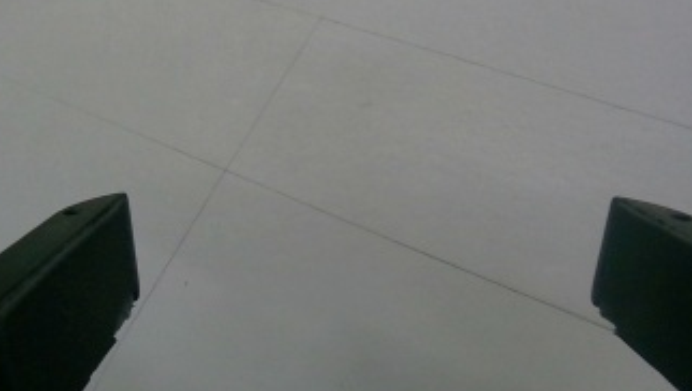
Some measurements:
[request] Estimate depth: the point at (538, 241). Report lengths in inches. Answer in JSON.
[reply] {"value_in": 7.1}
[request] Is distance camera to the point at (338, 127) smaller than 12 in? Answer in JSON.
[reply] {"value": true}
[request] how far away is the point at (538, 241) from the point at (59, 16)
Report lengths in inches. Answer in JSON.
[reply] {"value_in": 10.1}
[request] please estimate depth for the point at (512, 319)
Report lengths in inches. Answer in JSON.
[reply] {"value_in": 6.6}
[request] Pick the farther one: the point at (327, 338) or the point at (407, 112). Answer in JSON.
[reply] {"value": "point at (407, 112)"}
